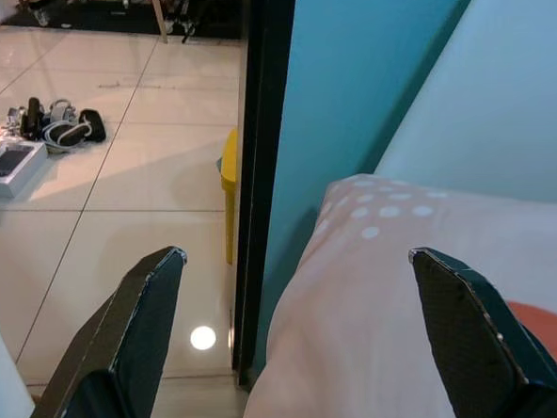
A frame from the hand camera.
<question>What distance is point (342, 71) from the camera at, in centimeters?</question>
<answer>37.6</answer>
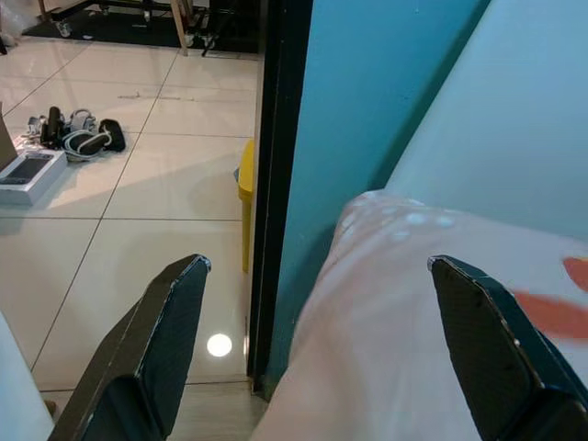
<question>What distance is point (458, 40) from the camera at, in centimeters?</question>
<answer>34.5</answer>
